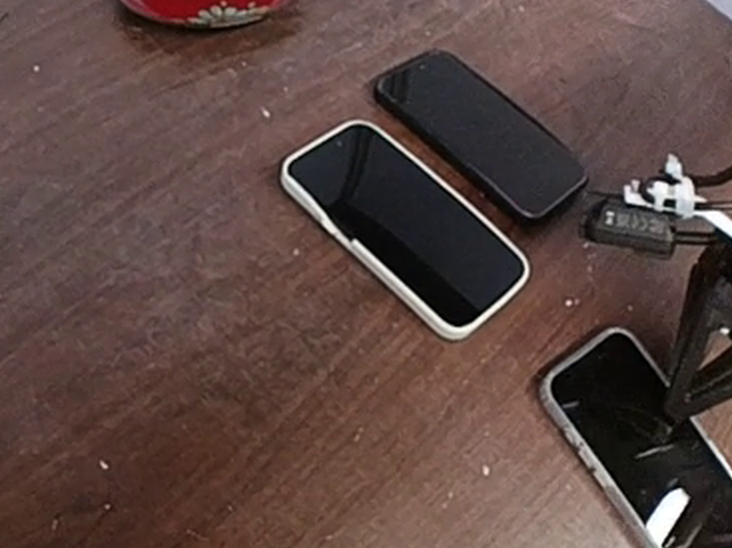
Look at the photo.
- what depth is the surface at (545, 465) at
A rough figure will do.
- 34 cm
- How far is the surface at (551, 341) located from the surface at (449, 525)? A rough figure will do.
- 13 cm
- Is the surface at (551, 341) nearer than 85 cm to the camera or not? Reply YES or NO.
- YES
